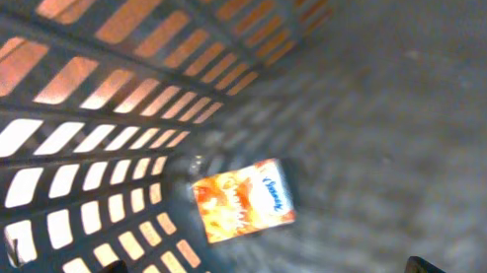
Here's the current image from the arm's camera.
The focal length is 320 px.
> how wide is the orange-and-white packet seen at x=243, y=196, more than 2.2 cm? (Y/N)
Y
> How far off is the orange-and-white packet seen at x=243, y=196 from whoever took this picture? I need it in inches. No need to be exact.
10 in
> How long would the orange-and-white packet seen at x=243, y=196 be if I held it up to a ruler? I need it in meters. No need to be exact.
0.08 m
